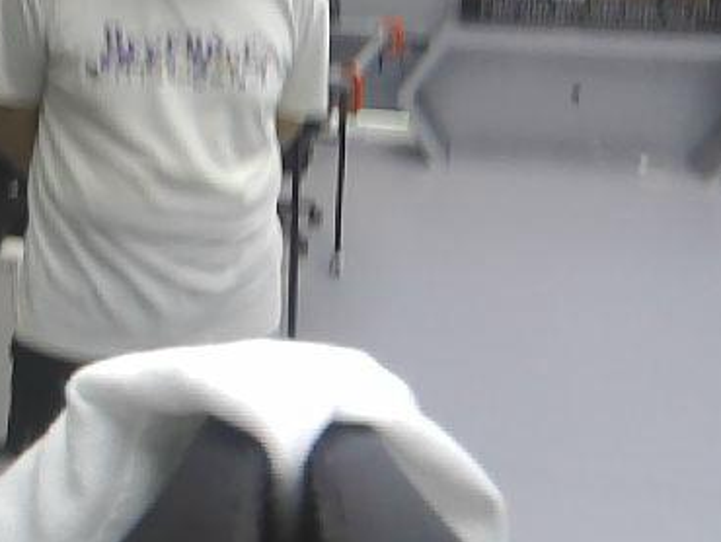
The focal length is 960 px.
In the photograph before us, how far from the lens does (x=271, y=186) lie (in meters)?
1.181

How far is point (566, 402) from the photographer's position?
8.400 ft

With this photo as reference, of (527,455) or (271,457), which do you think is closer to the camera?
(271,457)

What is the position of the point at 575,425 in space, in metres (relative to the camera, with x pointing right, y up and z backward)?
(0.519, -0.373, -2.468)

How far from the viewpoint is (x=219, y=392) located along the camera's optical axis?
4.19 inches

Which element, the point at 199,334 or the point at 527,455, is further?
the point at 527,455

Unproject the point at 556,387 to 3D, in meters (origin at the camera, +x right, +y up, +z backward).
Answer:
(0.507, -0.299, -2.628)

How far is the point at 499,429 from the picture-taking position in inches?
95.30

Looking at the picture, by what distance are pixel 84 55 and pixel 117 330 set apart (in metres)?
0.345

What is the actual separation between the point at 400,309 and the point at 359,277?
9.46 inches

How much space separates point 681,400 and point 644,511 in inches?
20.49

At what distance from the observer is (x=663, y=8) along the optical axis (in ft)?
13.174

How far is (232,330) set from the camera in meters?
1.226

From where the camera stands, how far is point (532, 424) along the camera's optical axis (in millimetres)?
2451

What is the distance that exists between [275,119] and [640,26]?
3255mm

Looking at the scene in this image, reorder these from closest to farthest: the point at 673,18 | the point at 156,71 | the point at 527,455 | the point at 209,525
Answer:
the point at 209,525 < the point at 156,71 < the point at 527,455 < the point at 673,18

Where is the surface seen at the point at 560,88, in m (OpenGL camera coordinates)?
(0.858, 0.790, -4.220)

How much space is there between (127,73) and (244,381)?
0.973 metres

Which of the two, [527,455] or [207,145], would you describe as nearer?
[207,145]

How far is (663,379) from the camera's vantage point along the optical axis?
2.718 meters

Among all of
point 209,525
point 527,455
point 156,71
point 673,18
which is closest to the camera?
point 209,525

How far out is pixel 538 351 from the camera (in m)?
2.800

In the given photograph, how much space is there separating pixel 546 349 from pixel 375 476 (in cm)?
277.8
